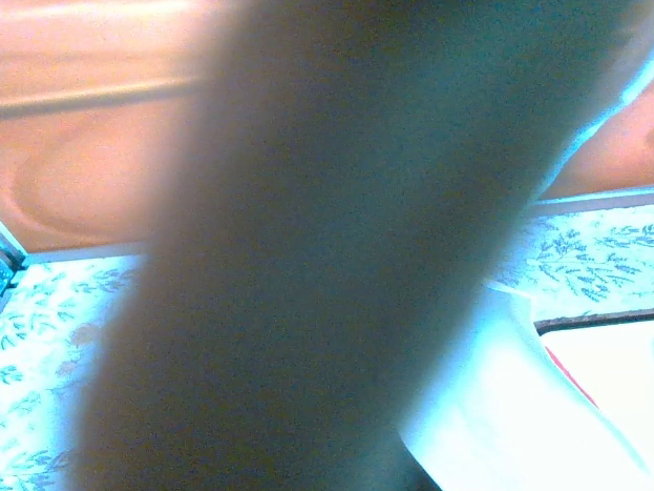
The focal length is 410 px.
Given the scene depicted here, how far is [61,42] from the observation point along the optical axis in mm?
374

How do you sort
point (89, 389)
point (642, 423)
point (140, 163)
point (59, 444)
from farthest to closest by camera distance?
point (140, 163), point (89, 389), point (59, 444), point (642, 423)

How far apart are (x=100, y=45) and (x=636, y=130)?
1.932 feet

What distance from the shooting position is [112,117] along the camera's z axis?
42.8 centimetres

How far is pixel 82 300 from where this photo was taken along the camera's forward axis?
460 millimetres

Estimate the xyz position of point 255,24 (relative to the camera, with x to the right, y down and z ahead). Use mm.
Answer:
(-66, -205, 377)

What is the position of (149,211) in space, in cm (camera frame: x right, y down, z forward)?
(-22.4, -4.3, 51.8)

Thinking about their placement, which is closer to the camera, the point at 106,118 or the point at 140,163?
the point at 106,118

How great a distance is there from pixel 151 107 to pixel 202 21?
0.11 metres

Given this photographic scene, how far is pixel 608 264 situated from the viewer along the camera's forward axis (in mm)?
435

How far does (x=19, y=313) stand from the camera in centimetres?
45.3

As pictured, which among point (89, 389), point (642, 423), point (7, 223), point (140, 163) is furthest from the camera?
point (7, 223)

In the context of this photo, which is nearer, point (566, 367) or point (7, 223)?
point (566, 367)

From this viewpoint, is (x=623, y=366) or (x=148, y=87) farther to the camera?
(x=148, y=87)

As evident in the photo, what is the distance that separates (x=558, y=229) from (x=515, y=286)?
0.11 meters

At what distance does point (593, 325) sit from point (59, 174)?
592mm

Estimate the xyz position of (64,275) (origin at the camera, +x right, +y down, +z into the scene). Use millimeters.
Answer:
(-315, 36, 488)

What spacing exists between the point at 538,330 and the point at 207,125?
39.5cm

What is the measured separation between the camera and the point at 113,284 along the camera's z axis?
0.47m

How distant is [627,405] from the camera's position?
0.33 m

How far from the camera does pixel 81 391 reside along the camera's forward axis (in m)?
0.38

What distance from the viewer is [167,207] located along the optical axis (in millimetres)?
516

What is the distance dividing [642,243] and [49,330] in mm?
656
